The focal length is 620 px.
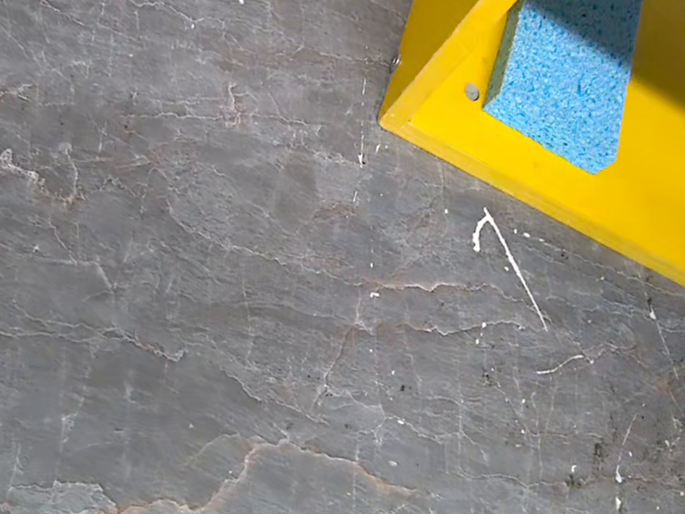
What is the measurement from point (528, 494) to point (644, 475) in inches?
2.96

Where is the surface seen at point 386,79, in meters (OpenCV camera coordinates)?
(0.021, -0.089, 0.357)

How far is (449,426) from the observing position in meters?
0.306

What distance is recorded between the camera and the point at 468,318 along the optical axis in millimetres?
330

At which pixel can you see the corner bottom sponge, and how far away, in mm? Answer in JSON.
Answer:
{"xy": [567, 71], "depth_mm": 371}

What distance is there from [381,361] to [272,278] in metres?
0.065

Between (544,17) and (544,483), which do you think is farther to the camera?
(544,17)

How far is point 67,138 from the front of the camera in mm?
274

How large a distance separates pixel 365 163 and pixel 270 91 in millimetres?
60

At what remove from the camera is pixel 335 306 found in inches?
11.88

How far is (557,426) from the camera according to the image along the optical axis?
0.331 meters

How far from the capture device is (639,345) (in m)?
0.371

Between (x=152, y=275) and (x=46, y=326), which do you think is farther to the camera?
(x=152, y=275)

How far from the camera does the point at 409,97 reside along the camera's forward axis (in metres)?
0.323

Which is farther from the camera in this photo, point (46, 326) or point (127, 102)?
point (127, 102)

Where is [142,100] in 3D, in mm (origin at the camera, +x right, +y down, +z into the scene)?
(-97, -69, 294)

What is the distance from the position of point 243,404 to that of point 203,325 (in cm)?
3.7

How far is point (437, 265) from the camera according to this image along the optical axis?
1.092 ft
